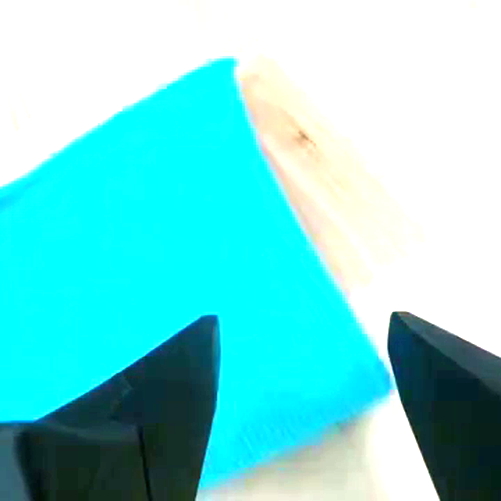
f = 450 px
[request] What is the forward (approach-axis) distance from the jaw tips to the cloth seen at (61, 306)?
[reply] 4.8 centimeters
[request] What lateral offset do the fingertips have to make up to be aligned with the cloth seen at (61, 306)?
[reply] left 8.1 centimeters
